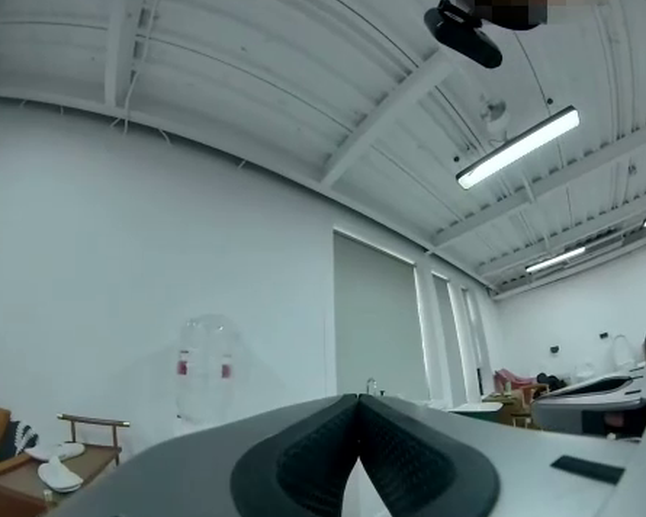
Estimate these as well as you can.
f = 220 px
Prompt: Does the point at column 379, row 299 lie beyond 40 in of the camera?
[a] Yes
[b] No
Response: a

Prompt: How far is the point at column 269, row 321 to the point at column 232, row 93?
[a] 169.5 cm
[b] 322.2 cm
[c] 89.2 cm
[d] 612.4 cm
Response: a

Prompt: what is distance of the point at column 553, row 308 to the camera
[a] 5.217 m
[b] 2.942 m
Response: b

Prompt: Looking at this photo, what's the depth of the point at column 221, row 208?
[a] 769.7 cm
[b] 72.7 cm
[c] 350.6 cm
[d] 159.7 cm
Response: d

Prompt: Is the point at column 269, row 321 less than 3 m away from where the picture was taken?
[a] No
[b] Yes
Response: b

